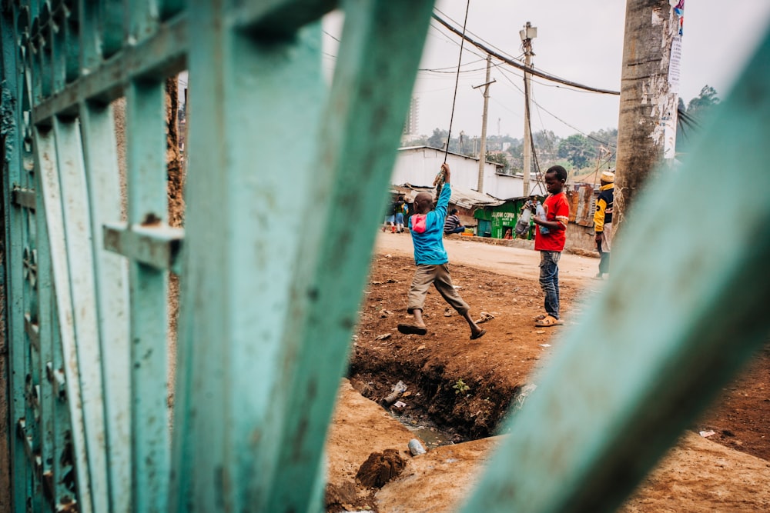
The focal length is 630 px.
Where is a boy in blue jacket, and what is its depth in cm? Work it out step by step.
Location: (432, 261)
Opposite edges: (427, 331), (441, 165)
Span in the image = sqrt((441 - 427)^2 + (331 - 165)^2) = 167 px
Actual span: about 131.2 cm
Distance from the camera = focal length * actual span / span in the image = 630 * 131.2 / 167 = 494.9 cm
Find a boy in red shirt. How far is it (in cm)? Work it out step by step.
Location: (552, 242)
Opposite edges: (547, 325), (557, 165)
Span in the image = sqrt((557 - 547)^2 + (325 - 165)^2) = 160 px
Actual span: about 120.1 cm
Distance from the camera = focal length * actual span / span in the image = 630 * 120.1 / 160 = 472.9 cm
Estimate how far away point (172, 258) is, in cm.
163.0
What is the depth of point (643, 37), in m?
3.238
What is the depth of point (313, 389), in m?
1.439
